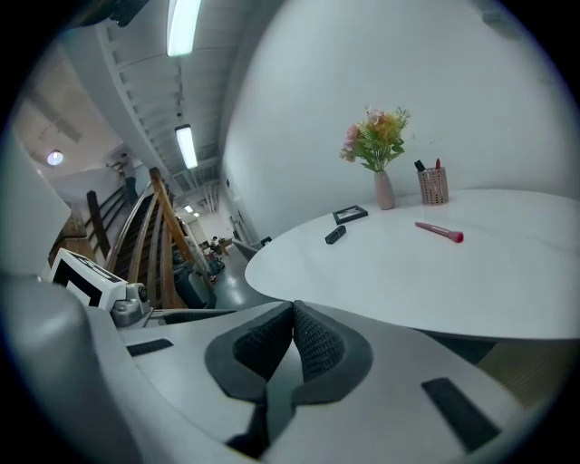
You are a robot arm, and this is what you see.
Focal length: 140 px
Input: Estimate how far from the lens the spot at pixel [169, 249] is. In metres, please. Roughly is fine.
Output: about 1.55 metres
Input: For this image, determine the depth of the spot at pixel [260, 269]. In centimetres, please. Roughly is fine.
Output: about 40 centimetres
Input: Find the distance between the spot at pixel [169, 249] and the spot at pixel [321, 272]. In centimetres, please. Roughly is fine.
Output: about 221 centimetres
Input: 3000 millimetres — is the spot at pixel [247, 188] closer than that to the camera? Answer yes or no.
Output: yes
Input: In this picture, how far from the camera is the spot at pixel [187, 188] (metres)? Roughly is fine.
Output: about 3.28 metres
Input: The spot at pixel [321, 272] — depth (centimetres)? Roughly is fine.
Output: about 27 centimetres
